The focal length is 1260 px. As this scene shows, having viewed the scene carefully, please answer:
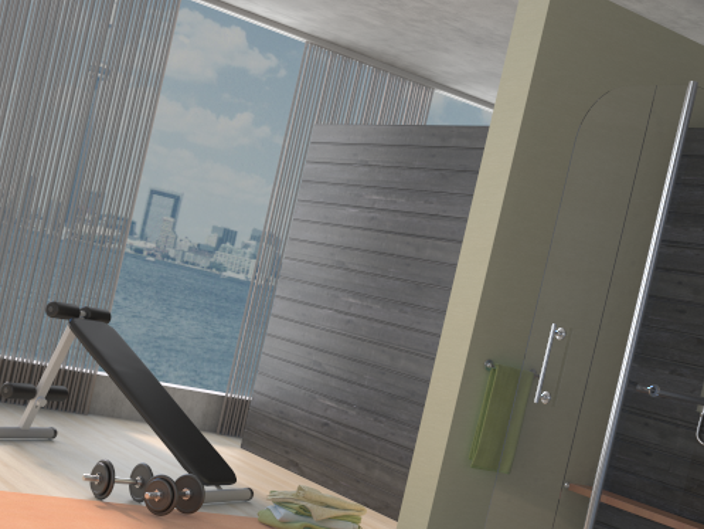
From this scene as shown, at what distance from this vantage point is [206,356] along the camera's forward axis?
37.2 metres

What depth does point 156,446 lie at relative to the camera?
7391 millimetres

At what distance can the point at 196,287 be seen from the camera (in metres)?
37.2

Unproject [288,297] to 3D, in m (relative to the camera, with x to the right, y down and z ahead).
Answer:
(-0.40, 0.21, 8.02)

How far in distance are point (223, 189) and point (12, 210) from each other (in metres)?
29.7

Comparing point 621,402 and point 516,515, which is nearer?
point 621,402

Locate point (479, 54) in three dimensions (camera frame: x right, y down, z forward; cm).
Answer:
(80, -130, 792)

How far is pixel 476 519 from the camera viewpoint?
16.7 feet

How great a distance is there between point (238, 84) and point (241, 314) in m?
6.70

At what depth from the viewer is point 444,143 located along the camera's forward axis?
22.8 feet

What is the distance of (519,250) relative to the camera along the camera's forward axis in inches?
199

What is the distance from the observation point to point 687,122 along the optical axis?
14.1ft

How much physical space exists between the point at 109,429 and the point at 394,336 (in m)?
1.94

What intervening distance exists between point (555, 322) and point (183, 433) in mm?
2259

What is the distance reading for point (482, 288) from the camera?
498cm

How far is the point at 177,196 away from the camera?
37.3 m

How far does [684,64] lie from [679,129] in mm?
1247

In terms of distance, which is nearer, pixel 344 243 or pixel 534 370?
pixel 534 370

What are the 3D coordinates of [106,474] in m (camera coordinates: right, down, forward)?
(-1.05, 0.90, 5.40)

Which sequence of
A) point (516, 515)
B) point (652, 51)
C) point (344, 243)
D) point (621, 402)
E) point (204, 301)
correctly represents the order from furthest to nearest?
1. point (204, 301)
2. point (344, 243)
3. point (652, 51)
4. point (516, 515)
5. point (621, 402)

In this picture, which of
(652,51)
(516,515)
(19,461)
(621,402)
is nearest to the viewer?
(621,402)

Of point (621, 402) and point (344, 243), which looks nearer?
point (621, 402)

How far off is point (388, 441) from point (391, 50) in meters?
2.90
